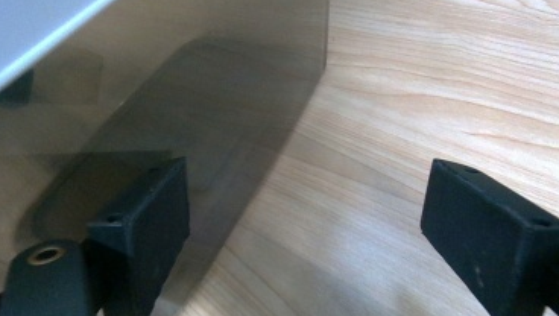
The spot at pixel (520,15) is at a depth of 21 centimeters.
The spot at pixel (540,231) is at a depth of 6 centimeters.
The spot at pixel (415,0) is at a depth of 24 centimeters.
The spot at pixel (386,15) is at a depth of 24 centimeters.
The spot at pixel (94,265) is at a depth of 6 centimeters.
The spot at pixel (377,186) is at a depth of 16 centimeters.
